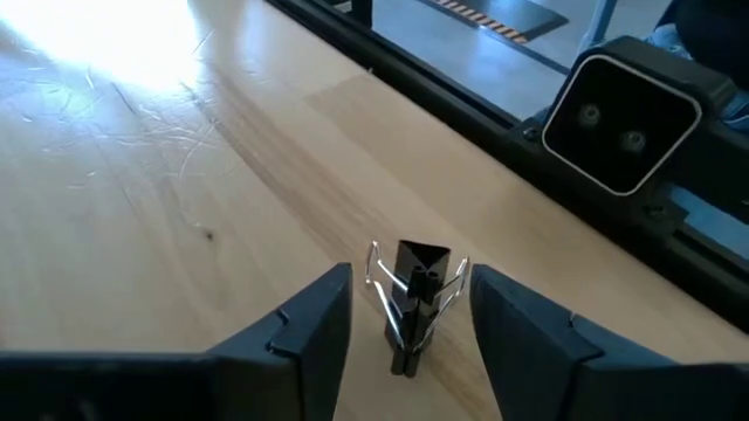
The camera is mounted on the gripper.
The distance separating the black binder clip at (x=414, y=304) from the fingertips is 1 cm.
